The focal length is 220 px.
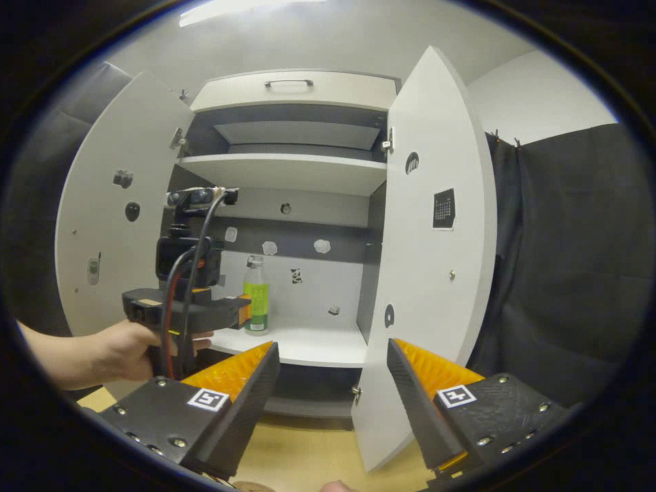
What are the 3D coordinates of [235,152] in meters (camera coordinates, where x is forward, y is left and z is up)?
(0.649, 0.322, 0.372)

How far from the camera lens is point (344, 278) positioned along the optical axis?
65.2 cm

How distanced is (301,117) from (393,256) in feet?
1.51

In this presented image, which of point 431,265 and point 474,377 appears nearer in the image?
point 474,377

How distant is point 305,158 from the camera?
0.41 m

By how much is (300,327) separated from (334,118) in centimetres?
64.7

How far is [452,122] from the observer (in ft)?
0.53

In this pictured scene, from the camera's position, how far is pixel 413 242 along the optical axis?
262 mm

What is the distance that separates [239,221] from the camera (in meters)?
0.64

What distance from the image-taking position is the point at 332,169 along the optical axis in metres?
0.45

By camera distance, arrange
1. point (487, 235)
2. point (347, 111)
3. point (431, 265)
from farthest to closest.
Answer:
1. point (347, 111)
2. point (431, 265)
3. point (487, 235)

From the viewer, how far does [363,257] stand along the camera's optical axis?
652 mm

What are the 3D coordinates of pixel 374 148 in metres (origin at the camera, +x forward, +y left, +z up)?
(0.610, -0.142, 0.345)

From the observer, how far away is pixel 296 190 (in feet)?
2.11

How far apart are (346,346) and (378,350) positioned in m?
0.17

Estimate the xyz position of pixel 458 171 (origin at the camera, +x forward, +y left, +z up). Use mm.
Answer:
(163, -118, 78)

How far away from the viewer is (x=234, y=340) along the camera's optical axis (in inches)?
16.87

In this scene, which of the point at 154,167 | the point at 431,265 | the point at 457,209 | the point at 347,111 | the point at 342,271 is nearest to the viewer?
the point at 457,209

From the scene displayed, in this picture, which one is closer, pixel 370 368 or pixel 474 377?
pixel 474 377

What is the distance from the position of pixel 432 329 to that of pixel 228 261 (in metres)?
0.61

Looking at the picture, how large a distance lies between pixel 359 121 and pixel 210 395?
2.022ft

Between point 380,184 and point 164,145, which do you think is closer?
point 164,145

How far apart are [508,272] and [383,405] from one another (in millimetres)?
933
